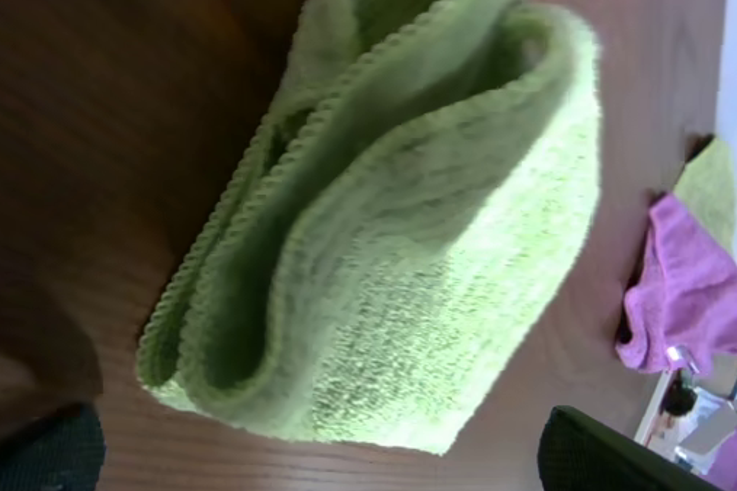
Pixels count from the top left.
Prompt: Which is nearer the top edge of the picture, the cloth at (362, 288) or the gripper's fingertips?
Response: the cloth at (362, 288)

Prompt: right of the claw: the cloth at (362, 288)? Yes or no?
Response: yes

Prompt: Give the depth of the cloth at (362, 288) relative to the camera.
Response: 10.9 cm

